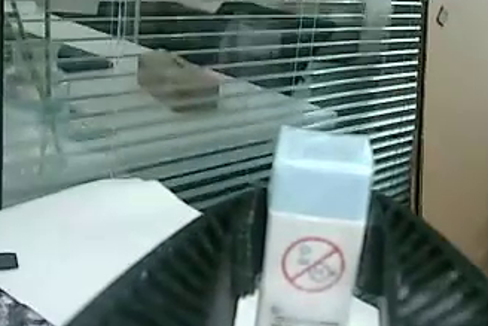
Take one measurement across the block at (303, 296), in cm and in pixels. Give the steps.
True span: about 1.8 cm
Endpoints: (259, 291), (350, 302)
Span in pixels = sqrt((350 - 259)^2 + (302 - 291)^2) = 92 px
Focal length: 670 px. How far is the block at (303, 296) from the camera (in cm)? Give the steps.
Depth = focal length * true span / span in pixels = 670 * 1.8 / 92 = 13.1 cm
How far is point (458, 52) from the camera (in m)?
1.288
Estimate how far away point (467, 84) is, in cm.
134.2
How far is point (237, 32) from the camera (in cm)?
97.5
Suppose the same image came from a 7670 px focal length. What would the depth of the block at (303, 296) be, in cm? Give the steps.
Depth = focal length * true span / span in pixels = 7670 * 1.8 / 92 = 150.1 cm
